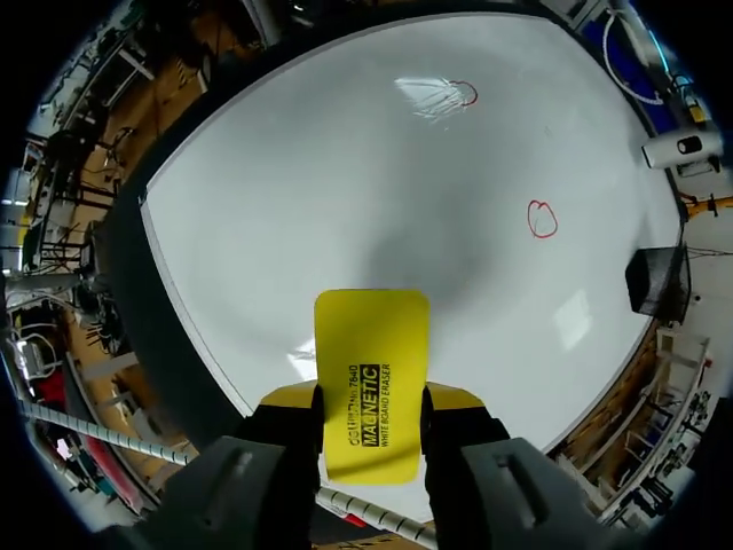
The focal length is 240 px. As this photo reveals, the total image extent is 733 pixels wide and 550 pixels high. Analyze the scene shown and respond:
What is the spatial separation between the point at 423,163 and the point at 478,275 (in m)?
0.11

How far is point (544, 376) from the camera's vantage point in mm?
190

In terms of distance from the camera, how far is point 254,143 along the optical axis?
0.19 metres

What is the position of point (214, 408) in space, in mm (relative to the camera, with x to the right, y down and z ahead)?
(-177, 144, 201)

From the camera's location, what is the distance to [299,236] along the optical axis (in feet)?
0.62

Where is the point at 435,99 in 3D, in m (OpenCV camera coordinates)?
(0.063, -0.179, 0.183)

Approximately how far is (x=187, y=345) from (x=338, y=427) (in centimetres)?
21.4

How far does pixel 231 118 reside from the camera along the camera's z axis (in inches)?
7.39

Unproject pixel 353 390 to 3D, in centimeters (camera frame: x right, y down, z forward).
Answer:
(-0.8, 4.5, 9.2)

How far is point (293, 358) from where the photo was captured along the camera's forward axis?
194 millimetres

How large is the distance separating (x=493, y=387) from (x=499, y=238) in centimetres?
13.7

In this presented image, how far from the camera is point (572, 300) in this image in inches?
7.35

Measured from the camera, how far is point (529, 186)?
0.603 feet

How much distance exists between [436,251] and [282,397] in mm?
154

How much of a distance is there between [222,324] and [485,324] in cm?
23.9

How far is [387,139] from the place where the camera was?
0.609 ft

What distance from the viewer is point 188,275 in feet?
0.64

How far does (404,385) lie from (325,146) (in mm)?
195
